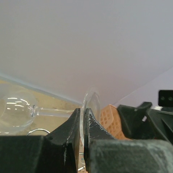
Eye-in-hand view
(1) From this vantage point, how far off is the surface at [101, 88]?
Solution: 0.869 m.
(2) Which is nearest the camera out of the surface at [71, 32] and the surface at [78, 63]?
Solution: Looks like the surface at [71, 32].
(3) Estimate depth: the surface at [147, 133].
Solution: I'd estimate 0.268 m.
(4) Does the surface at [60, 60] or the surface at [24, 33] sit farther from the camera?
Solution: The surface at [60, 60] is the farther one.
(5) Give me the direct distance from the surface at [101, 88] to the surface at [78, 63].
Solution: It's about 0.262 m.
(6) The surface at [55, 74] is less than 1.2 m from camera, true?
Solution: yes
